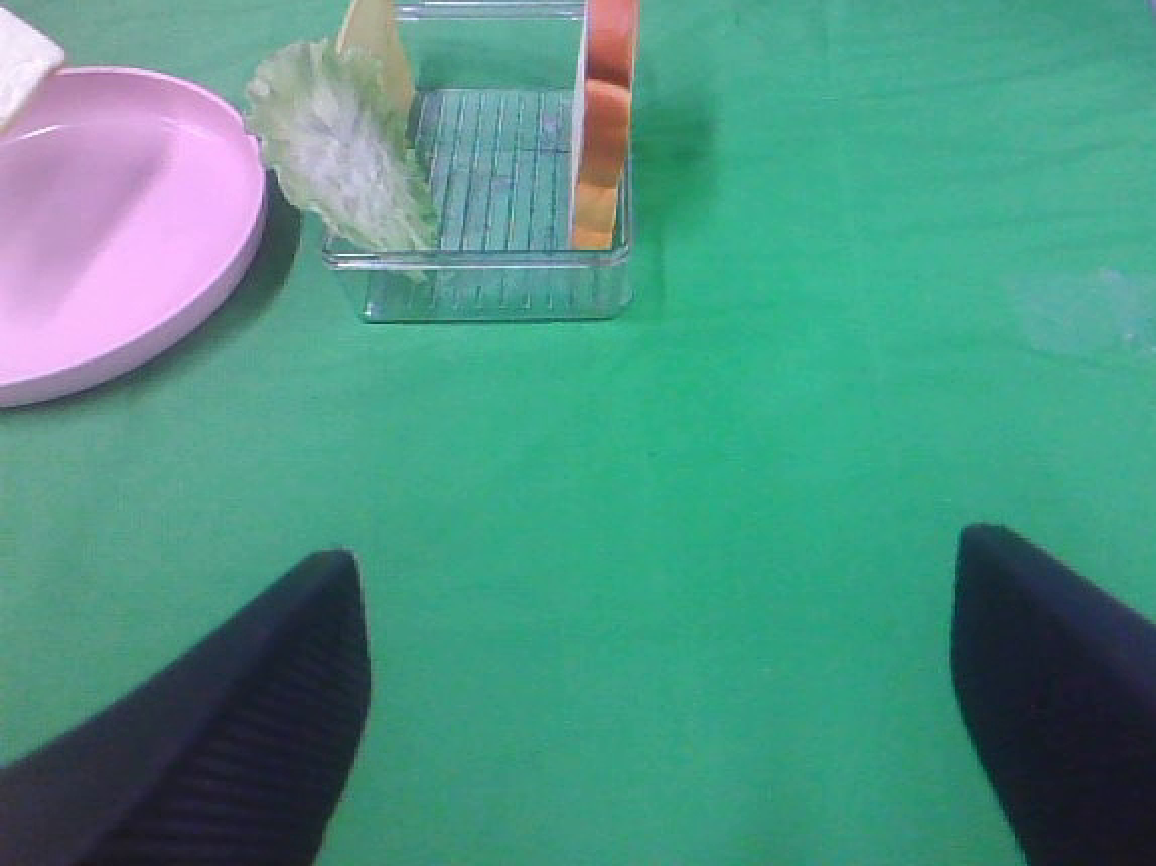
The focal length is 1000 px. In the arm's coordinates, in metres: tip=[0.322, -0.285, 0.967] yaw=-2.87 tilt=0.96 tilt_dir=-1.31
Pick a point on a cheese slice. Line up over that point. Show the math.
Cheese slice: pixel (29, 55)
Where the gripper would land: below the image
Error right in the image: about -0.246 m
Error up in the image: about 0.297 m
Image right, in the arm's axes = (cos(yaw), sin(yaw)) = (cos(-2.87), sin(-2.87)) = (-0.963, -0.268)
Image up, in the arm's axes = (-sin(yaw), cos(yaw)) = (0.268, -0.963)
Move = error right * image right + error up * image up = -0.246 * (-0.963, -0.268) + 0.297 * (0.268, -0.963) = (0.316, -0.220) m
Goal = tip + move = (0.322, -0.285) + (0.316, -0.220) = (0.638, -0.505) m
Distance to move = sqrt(0.316^2 + (-0.220)^2) = 0.385 m
Lined up to begin with (within 0.02 m)? 0.385 >= 0.02, so no
